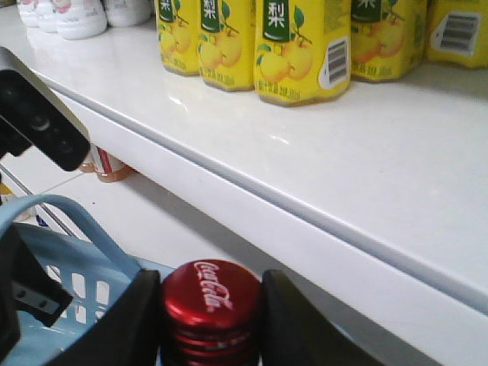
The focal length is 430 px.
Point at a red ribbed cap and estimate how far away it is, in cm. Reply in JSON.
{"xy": [213, 298], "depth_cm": 10.5}
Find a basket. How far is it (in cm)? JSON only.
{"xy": [95, 271], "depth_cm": 24.8}
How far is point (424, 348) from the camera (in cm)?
18.0
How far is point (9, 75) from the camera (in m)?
0.206
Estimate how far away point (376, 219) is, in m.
0.204
